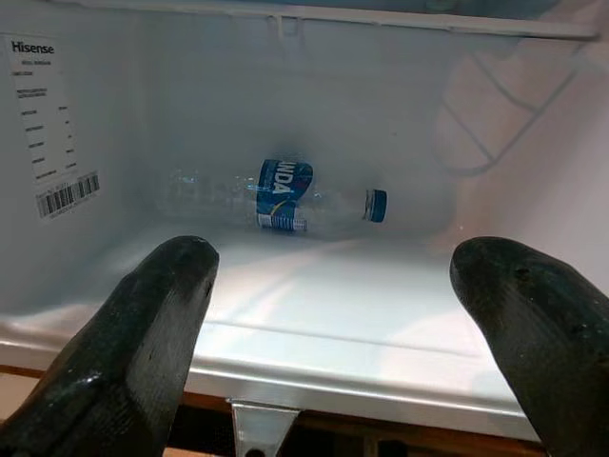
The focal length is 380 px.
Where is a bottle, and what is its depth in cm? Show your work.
Location: (284, 200)
Endpoints: (167, 182), (385, 208)
Span in the image = √((385 − 167)² + (208 − 182)²) = 220 px
Actual span ≈ 21.1 cm
Depth = focal length × actual span / span in the image = 380 × 21.1 / 220 = 36.4 cm
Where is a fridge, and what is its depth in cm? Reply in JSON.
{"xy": [468, 105], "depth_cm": 32.1}
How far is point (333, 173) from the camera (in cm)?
35.7
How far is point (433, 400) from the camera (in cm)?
22.0
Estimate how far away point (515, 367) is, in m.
0.08
